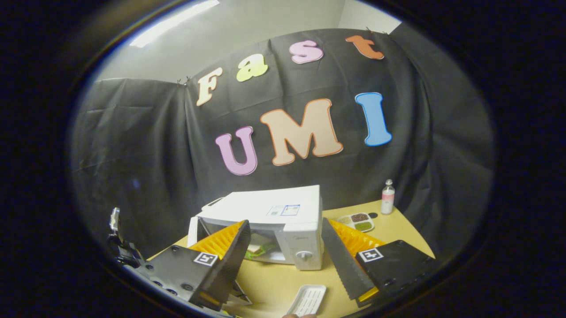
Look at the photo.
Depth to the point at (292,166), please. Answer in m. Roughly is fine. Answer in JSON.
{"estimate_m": 0.76}
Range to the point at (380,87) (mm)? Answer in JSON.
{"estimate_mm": 526}
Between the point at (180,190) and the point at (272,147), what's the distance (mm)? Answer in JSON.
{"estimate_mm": 781}
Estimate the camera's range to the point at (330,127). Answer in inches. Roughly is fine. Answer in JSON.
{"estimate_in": 26}
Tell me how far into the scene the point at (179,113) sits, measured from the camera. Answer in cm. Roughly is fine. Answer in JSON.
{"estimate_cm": 87}
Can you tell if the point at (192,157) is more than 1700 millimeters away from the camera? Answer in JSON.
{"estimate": false}
